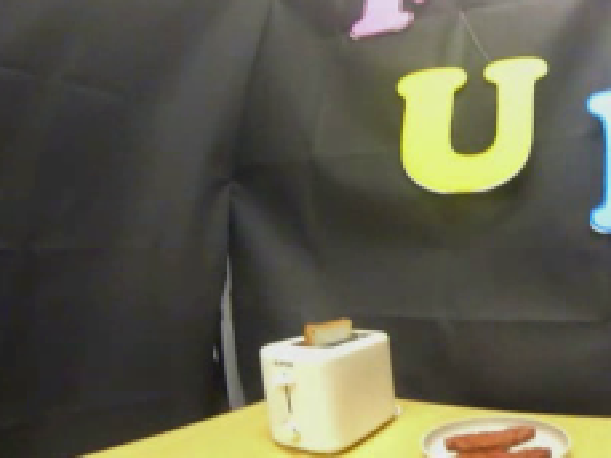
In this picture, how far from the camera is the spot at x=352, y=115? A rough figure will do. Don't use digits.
One hundred fourteen centimetres.
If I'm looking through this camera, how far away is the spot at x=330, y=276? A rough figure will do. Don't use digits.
One hundred twelve centimetres.
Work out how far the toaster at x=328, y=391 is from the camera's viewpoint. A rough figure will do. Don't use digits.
Sixty-four centimetres.
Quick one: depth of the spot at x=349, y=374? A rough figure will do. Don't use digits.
Sixty-eight centimetres.
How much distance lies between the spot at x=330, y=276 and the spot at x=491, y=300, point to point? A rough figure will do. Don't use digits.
Forty centimetres.
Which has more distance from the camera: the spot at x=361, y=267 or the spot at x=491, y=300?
The spot at x=361, y=267.
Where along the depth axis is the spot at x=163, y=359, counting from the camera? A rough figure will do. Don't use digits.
One hundred eighteen centimetres.
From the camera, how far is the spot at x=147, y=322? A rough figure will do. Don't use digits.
One hundred sixteen centimetres.
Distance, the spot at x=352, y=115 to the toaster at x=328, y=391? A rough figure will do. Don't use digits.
Seventy-four centimetres.
